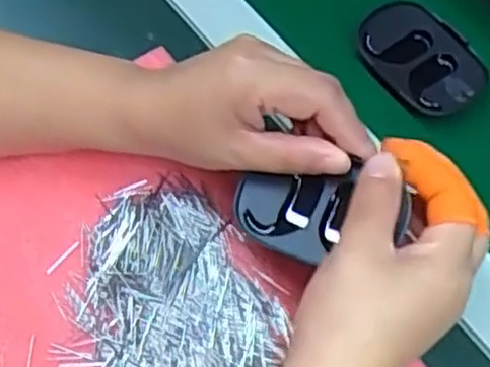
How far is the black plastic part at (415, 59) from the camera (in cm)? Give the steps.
Edges: (372, 11), (469, 108)
Real size ≈ 9.0 cm
Size in the image = √((469 − 372)² + (108 − 11)²) = 137 px
Focal length ≈ 750 px
Distance = focal length × real size / size in the image = 750 × 9.0 / 137 = 49.3 cm
